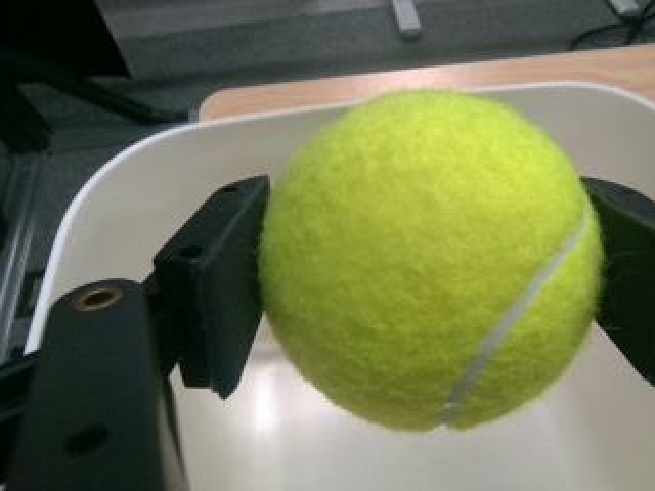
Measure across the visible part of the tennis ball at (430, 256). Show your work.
Physical size ≈ 5.1 cm
Edges: (430, 91), (430, 428)
Apparent size = 428 - 91 = 337 px
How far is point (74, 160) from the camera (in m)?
1.166
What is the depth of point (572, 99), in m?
0.147
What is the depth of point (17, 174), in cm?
111.5
